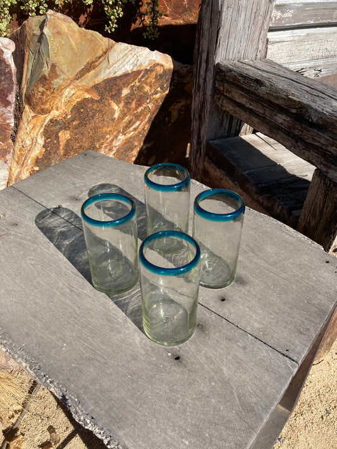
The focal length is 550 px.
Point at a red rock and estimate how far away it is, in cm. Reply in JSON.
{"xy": [83, 93], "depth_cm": 138.9}
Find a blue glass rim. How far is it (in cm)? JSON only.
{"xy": [175, 269], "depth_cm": 67.9}
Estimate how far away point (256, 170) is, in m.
1.24
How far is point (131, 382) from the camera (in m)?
0.71
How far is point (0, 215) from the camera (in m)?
0.95
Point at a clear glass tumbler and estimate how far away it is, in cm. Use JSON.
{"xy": [169, 287], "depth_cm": 74.0}
